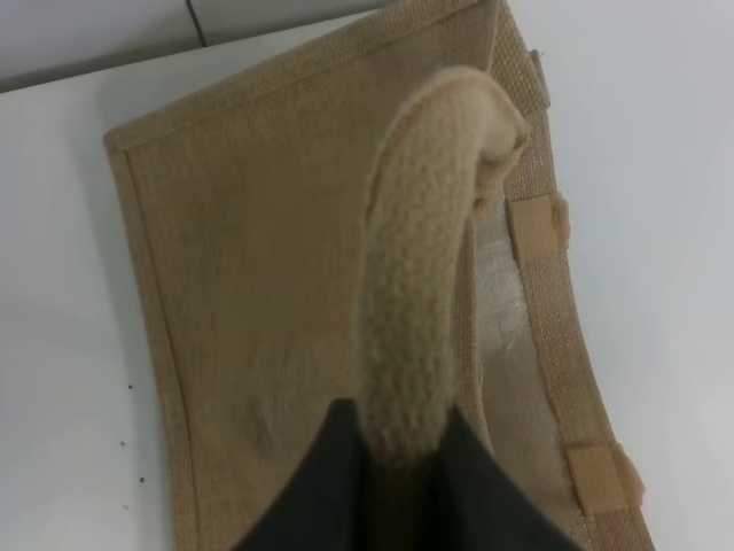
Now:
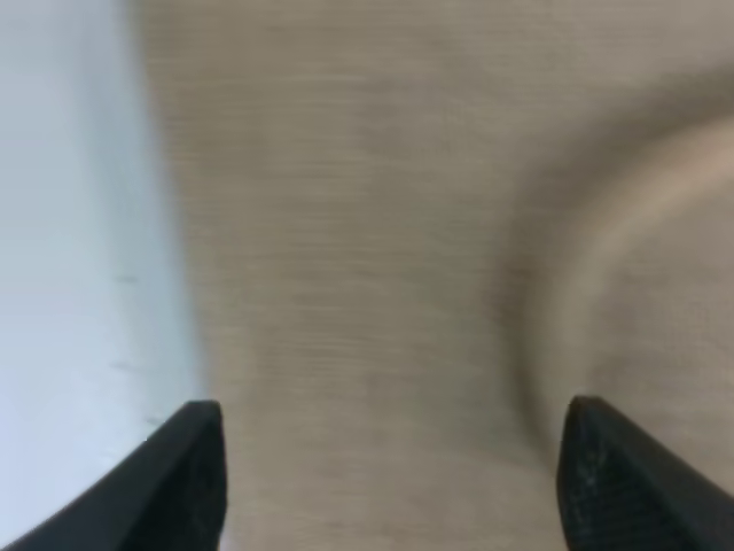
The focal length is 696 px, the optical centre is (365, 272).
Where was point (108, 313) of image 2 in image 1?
[137, 382]
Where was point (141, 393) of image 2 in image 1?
[155, 431]
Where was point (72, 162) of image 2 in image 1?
[124, 295]
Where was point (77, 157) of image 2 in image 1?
[127, 292]
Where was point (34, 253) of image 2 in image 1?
[97, 348]
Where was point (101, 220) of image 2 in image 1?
[138, 326]
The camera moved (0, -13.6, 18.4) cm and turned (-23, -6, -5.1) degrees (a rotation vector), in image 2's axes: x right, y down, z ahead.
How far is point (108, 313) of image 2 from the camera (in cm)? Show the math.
Same point in image 1: (137, 382)
Lens distortion: small
Corrected for the turn = (137, 382) rotated by (23, 6, 5.1) degrees = (216, 81)
Parallax in y = 81 - 313 = -232 px
Pixels from centre = 81 - 272 = -191 px
Depth = (focal length * move down - pixels from centre * move ahead) / parallax = (696 * (-13.6) - (-191) * 18.4) / (-232) = (-9465.6 - (-3514.4)) / (-232) = -5951.2 / (-232) = 25.7 cm
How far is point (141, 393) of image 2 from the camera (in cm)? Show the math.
Same point in image 1: (155, 431)
Lens distortion: small
Corrected for the turn = (155, 431) rotated by (23, 6, 5.1) degrees = (234, 132)
Parallax in y = 132 - 393 = -261 px
Pixels from centre = 132 - 272 = -140 px
Depth = (focal length * move down - pixels from centre * move ahead) / parallax = (696 * (-13.6) - (-140) * 18.4) / (-261) = (-9465.6 - (-2576)) / (-261) = -6889.6 / (-261) = 26.4 cm
